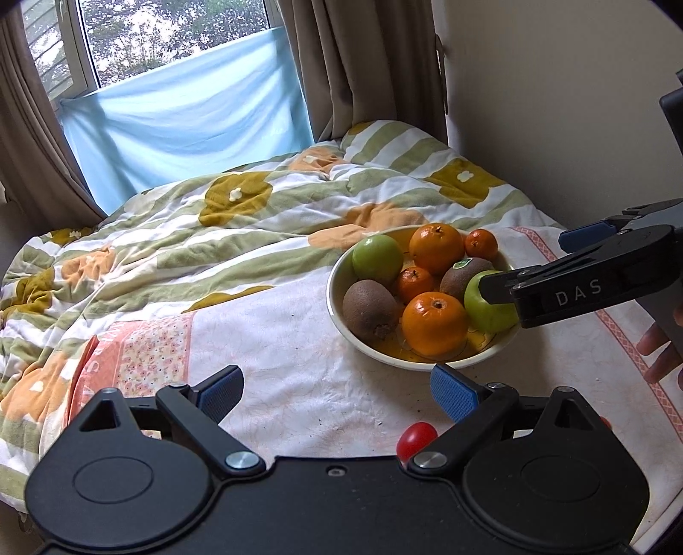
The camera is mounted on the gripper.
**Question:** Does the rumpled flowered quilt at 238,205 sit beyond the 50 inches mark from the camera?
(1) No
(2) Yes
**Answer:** 1

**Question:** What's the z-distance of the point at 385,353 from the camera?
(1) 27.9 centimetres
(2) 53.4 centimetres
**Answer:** 1

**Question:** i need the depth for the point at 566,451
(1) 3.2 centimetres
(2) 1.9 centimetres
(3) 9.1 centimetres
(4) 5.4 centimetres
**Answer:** 4

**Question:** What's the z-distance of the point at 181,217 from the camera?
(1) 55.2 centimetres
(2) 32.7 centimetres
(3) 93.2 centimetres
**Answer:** 3

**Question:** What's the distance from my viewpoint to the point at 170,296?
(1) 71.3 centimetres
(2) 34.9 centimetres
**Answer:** 1

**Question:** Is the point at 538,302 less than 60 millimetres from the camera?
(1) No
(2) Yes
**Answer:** 1

